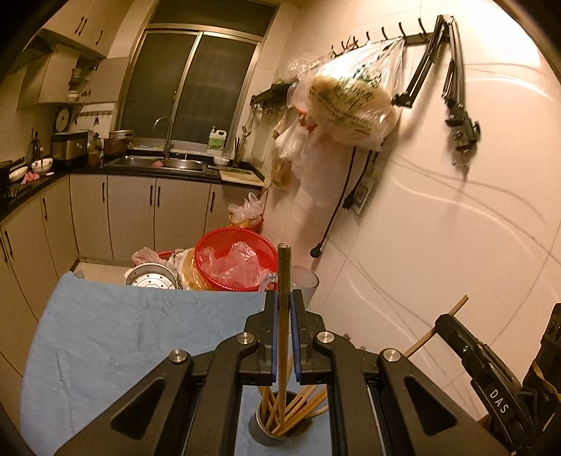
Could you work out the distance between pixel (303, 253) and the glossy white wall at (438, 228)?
55.5cm
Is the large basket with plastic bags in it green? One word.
Red
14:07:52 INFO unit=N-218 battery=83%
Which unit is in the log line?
The unit is N-218.
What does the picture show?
A robot gripper holds a wooden stick upright over a dark cup of wooden utensils on a blue-grey table, with a kitchen counter, sink and window behind.
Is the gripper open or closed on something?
The gripper is closed on a wooden stick.
